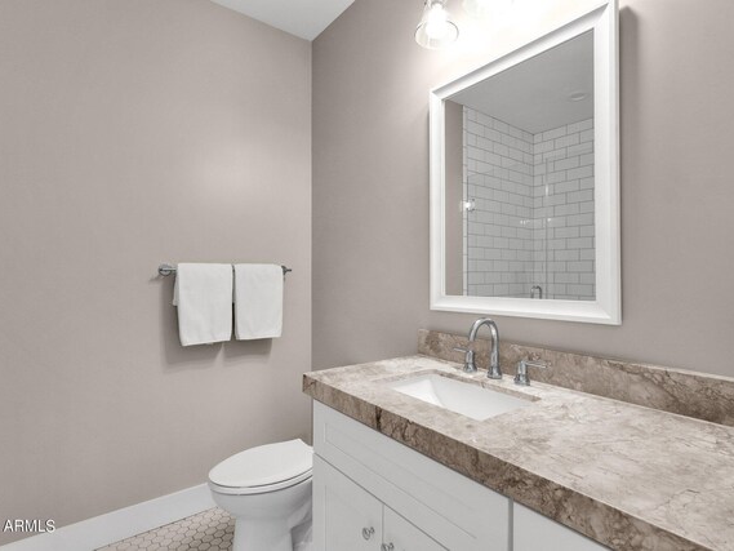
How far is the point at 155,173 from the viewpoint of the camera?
1.83 meters

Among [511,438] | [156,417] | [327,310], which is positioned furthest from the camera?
[327,310]

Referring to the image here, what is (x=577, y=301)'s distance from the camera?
3.56 ft

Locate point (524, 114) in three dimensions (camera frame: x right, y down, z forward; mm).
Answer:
(498, -509, 1229)

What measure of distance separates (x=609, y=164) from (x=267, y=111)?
5.77 ft

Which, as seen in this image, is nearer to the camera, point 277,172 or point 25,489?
point 25,489

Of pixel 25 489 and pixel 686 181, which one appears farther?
pixel 25 489

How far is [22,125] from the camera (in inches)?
61.5

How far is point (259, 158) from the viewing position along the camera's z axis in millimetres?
2132

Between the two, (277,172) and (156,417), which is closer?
(156,417)

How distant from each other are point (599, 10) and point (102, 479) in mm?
2433

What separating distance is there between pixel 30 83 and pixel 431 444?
199cm

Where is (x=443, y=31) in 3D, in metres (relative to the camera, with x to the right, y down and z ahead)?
(0.26, -0.84, 1.34)

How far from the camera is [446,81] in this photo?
4.67ft

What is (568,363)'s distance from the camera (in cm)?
107

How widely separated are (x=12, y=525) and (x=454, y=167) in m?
2.16

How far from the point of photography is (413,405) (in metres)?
0.92

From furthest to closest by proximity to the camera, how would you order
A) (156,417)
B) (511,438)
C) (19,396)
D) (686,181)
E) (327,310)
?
(327,310) → (156,417) → (19,396) → (686,181) → (511,438)

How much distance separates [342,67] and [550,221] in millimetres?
1450

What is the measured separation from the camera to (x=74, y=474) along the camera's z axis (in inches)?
64.8

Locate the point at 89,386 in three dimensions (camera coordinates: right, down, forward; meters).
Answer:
(-1.17, 0.47, 1.69)

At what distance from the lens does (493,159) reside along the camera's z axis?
1321 millimetres

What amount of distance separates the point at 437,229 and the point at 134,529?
1849 mm
